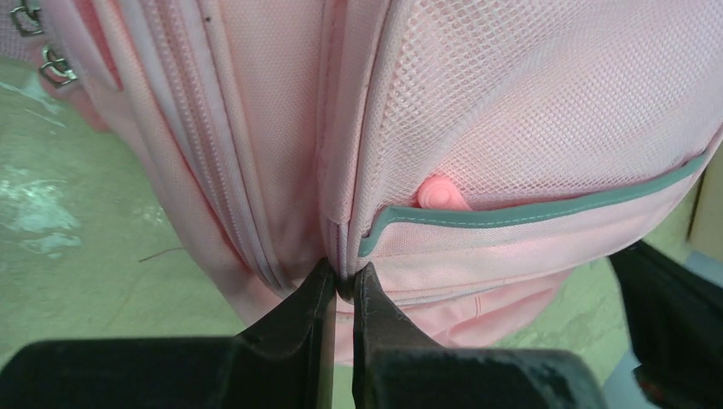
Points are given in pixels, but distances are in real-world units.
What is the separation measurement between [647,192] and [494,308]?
0.375 feet

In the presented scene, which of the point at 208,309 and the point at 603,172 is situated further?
the point at 208,309

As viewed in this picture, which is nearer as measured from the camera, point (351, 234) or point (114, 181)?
point (351, 234)

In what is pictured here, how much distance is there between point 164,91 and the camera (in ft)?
0.335

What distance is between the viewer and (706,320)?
0.629 feet

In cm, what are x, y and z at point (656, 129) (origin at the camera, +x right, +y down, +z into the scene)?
(11.2, -3.0, 14.0)

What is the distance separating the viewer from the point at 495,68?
10.4 centimetres

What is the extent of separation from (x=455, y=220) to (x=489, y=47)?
2.34 inches

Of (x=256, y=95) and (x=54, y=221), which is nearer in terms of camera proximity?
(x=256, y=95)

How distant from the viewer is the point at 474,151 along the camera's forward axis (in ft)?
0.405

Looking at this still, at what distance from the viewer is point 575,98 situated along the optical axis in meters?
0.120

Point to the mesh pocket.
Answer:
[546,102]

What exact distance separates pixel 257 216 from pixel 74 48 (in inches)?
2.73

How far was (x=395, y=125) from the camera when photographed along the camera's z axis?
0.335ft

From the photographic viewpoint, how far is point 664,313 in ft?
0.696

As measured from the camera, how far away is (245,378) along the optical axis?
3.6 cm

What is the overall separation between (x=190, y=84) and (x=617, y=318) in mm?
711

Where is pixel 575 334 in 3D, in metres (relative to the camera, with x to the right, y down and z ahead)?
(0.304, 0.187, 0.530)
